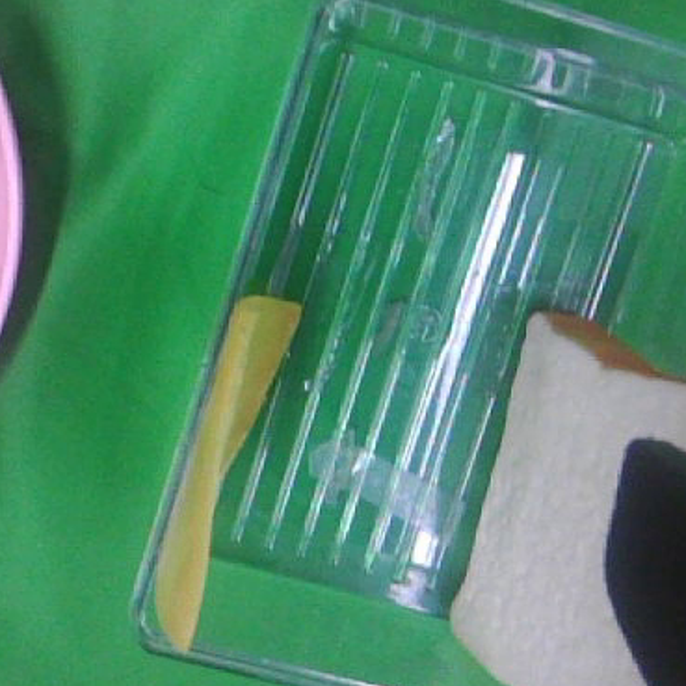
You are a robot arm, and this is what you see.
In this image, how far are the gripper's fingertips from the white bread slice at column 532, row 610 in meters? A rough figure will do.

0.17 m.

